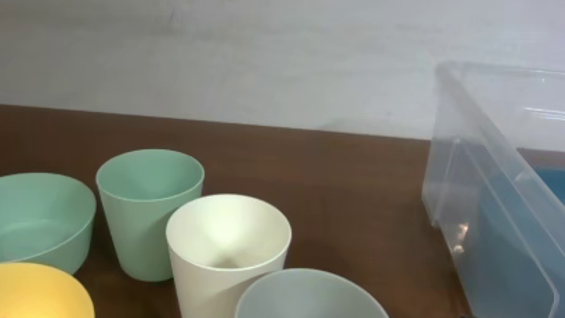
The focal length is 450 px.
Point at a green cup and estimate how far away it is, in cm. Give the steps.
Location: (148, 179)
Edges: (120, 264), (161, 149)
Apparent span = sqrt((161 - 120)**2 + (264 - 149)**2) = 122 px
Real span ~ 9.6 cm
Depth = focal length * real span / apparent span = 450 * 9.6 / 122 = 35.4 cm
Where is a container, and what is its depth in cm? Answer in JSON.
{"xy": [527, 120], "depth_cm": 44.0}
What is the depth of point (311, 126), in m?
0.620
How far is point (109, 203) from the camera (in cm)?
31.5
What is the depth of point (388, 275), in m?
0.372
